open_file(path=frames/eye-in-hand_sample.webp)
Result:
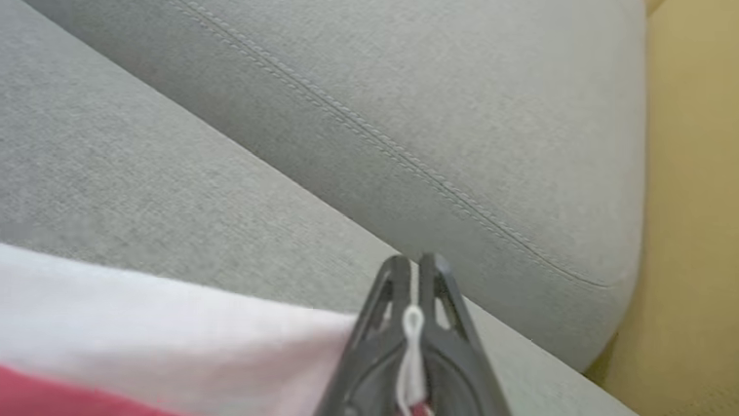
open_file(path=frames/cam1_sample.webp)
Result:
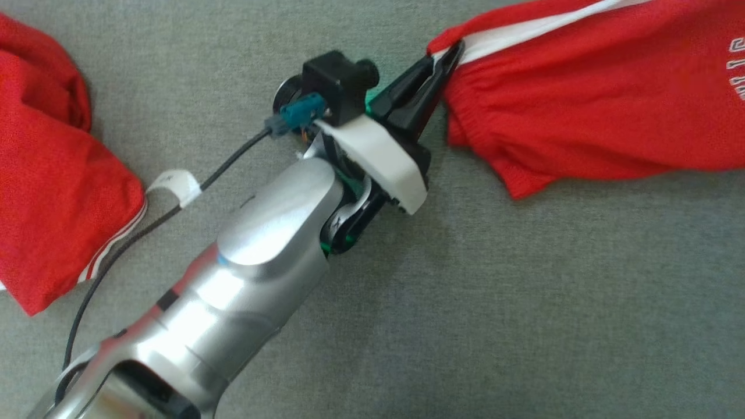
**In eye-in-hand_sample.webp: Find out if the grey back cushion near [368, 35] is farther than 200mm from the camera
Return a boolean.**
True

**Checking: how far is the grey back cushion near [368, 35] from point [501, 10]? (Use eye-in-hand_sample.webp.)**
approx 201mm

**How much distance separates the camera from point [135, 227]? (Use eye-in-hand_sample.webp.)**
Somewhere near 169mm.

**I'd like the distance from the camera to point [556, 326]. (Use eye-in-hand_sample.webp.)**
I'd estimate 338mm.

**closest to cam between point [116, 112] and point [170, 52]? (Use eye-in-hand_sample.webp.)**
That's point [116, 112].

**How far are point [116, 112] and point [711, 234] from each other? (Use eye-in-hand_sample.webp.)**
Estimated: 437mm.

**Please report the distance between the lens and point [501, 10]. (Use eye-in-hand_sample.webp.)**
Point [501, 10] sits about 492mm away.

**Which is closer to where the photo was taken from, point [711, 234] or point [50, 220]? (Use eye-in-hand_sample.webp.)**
That would be point [50, 220].

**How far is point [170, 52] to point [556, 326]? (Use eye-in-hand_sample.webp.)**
Best guess: 333mm.

